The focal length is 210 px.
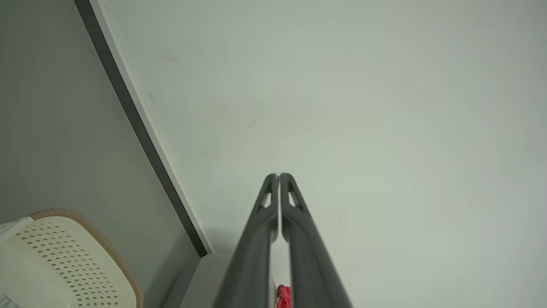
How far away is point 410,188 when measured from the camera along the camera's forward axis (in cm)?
66.0

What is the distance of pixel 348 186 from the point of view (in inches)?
26.55

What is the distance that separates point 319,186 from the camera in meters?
0.68

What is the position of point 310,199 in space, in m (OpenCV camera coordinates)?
(0.123, 0.126, 0.709)

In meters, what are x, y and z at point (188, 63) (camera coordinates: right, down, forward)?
(-0.220, -0.259, 0.535)

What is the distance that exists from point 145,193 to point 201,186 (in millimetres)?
169

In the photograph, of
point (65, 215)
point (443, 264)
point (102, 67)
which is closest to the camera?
point (65, 215)

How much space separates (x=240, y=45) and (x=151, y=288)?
2.412 ft

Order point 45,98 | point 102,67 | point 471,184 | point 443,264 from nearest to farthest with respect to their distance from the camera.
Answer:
1. point 45,98
2. point 102,67
3. point 471,184
4. point 443,264

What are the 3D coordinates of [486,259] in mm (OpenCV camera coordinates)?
(841, 381, 777)

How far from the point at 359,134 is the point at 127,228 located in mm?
696

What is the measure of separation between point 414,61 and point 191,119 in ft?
1.98

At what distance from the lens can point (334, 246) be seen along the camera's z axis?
80.3cm

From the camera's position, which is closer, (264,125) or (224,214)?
(264,125)

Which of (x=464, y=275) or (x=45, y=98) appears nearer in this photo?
(x=45, y=98)

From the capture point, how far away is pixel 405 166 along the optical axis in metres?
0.62

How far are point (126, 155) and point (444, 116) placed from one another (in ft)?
2.91

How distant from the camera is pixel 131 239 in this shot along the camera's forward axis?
1.879ft

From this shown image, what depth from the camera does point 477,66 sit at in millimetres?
481

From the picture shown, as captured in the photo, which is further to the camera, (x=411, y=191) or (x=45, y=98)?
(x=411, y=191)

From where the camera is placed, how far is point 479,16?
43.4 centimetres

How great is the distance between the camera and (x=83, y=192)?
1.506 ft

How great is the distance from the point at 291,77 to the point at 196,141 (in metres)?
0.34
